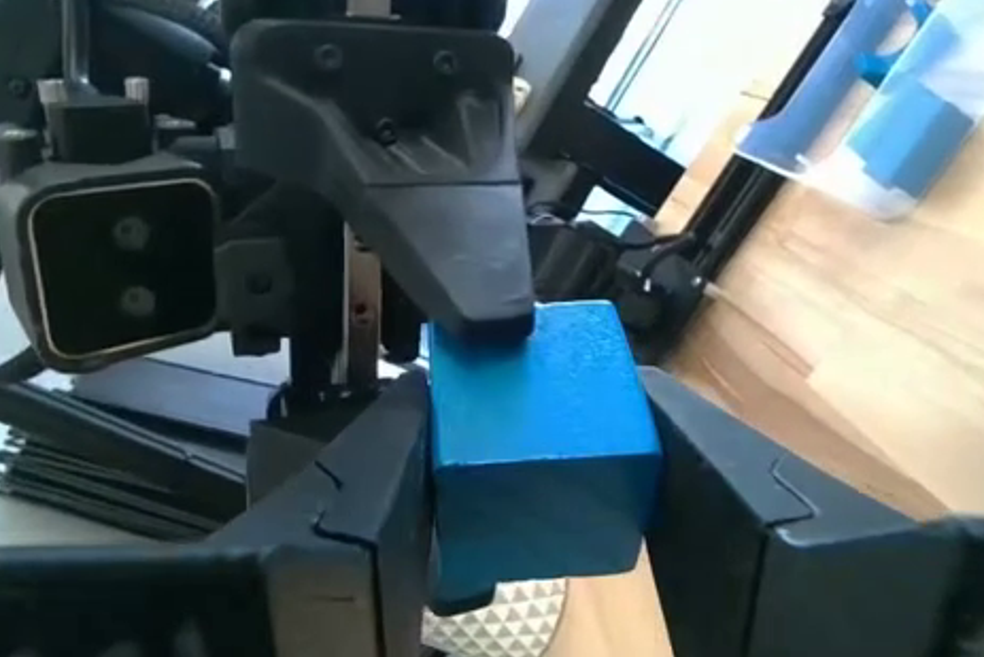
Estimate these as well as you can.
What does the blue block measure across? Measure in cm. A rough figure will do.
3 centimetres.
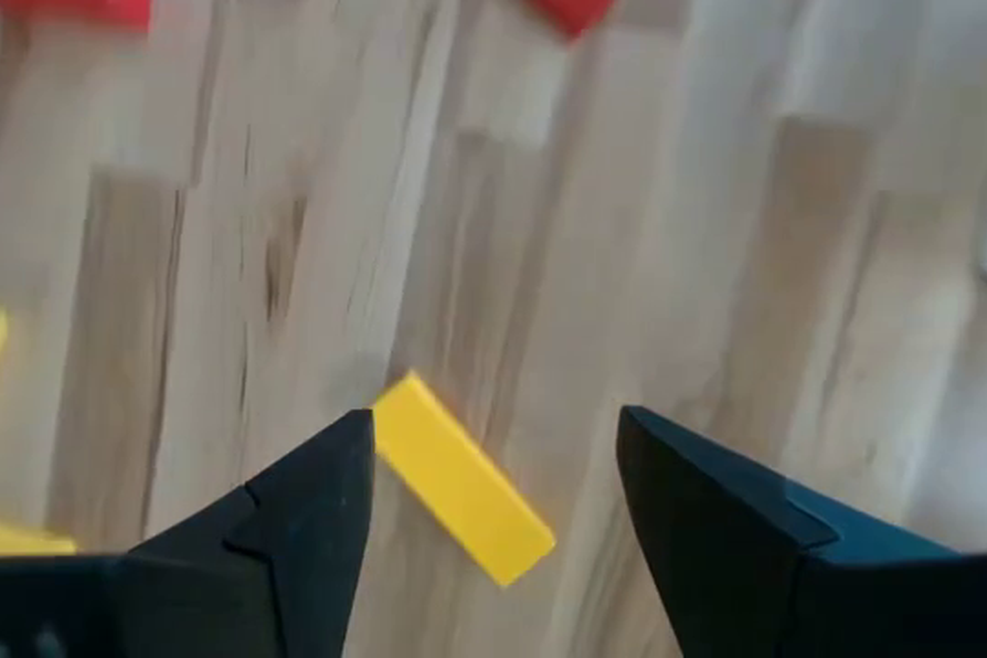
What does the yellow bar measure across? Measure in cm. A rough figure will do.
3 centimetres.
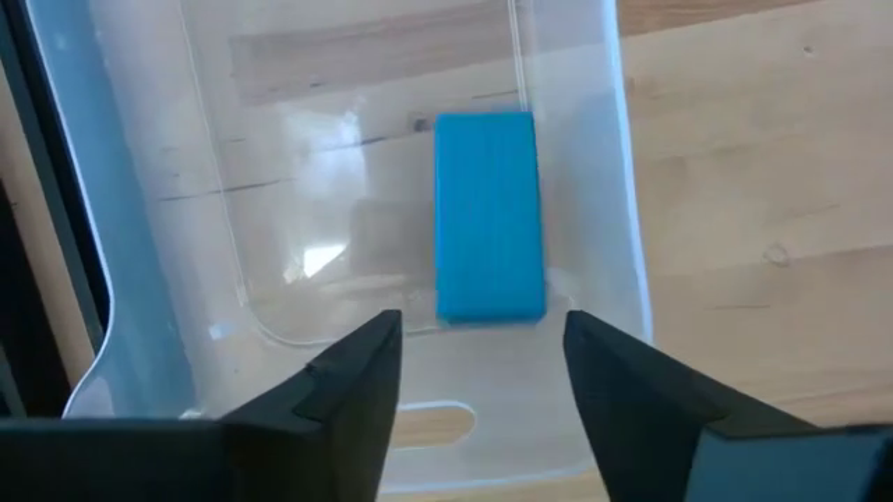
What does the blue bar measure across? Measure in cm. A rough figure will do.
3 centimetres.
